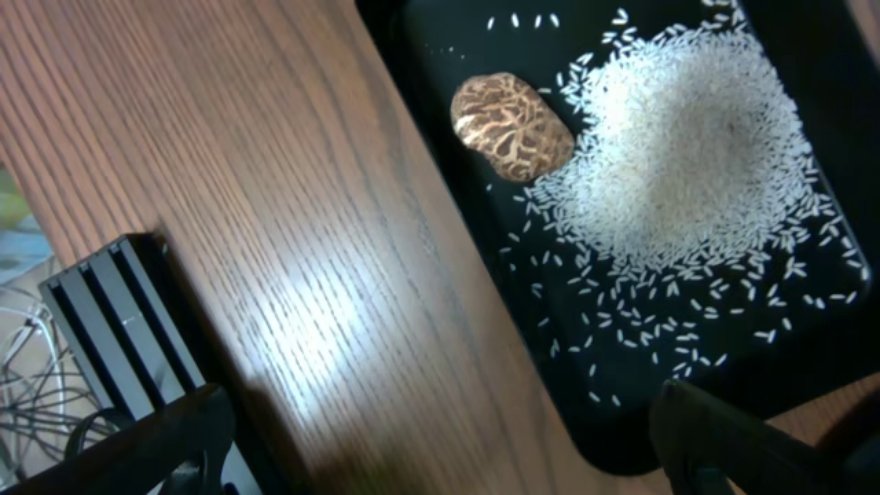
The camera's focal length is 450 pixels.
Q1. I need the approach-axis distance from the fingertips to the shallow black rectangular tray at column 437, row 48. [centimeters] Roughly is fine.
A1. Around 19 centimeters forward.

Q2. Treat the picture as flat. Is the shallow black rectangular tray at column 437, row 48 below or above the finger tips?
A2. In the picture, the shallow black rectangular tray at column 437, row 48 is above the finger tips.

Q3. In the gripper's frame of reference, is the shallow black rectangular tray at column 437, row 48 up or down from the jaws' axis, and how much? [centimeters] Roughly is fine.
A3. You'd move 6 centimeters up.

